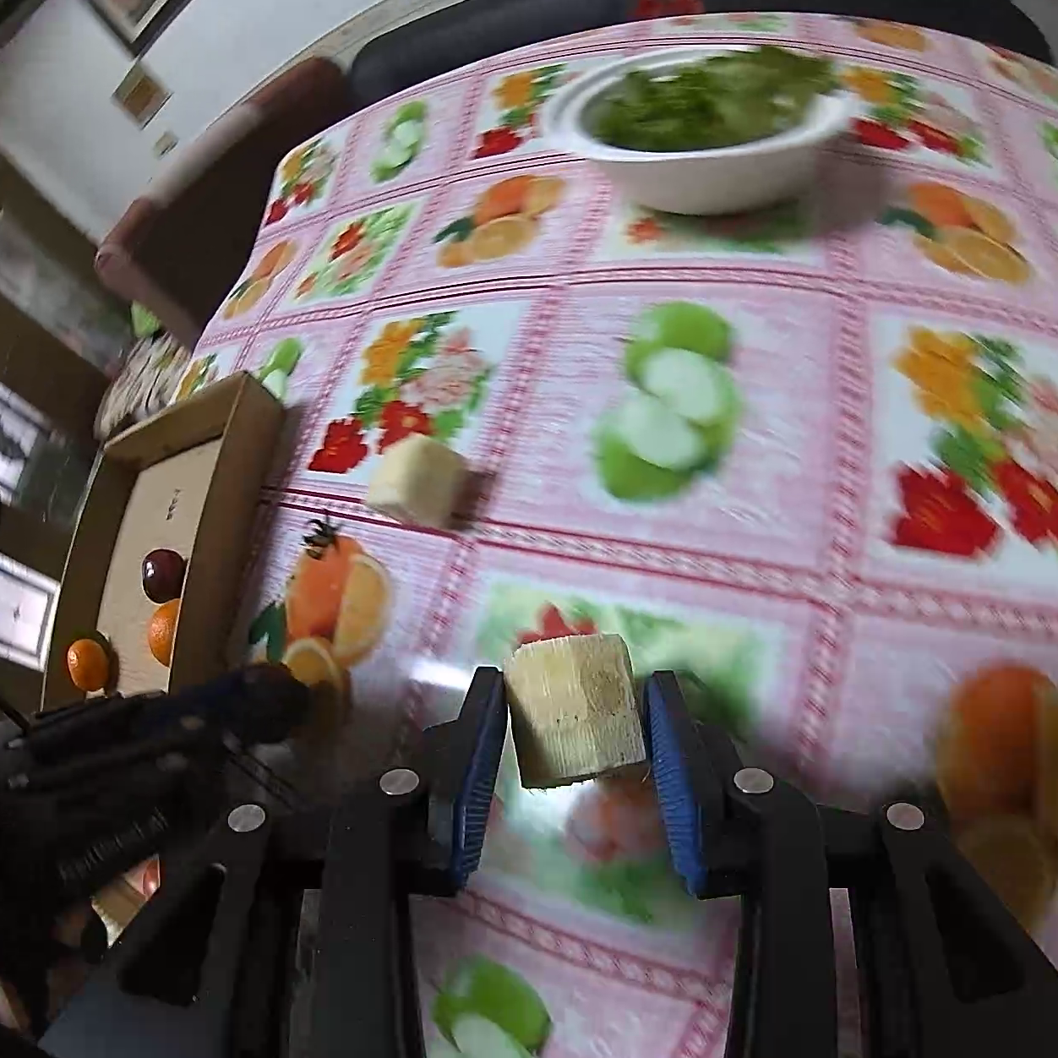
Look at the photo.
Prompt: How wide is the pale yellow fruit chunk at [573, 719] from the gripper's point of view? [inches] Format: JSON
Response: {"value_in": 1.1}

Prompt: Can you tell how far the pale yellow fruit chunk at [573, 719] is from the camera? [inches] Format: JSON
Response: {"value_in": 4.2}

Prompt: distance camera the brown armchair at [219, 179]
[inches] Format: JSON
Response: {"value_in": 33.3}

